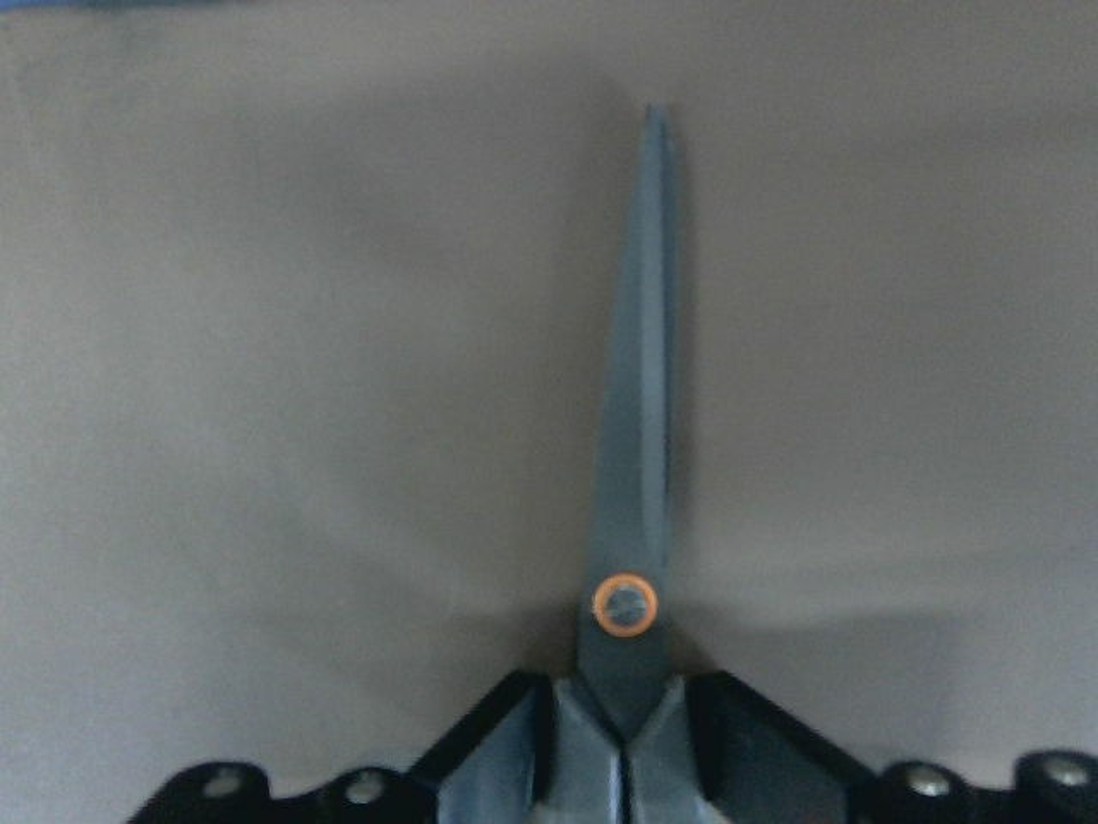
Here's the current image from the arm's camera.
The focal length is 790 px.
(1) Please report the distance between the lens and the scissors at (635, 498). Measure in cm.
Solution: 13.0 centimetres
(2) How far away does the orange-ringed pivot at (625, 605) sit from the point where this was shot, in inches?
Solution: 5.1 inches
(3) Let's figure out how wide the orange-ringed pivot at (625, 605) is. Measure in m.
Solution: 0.011 metres
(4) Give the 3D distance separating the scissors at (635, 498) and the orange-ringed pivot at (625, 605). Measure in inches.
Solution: 0.7 inches
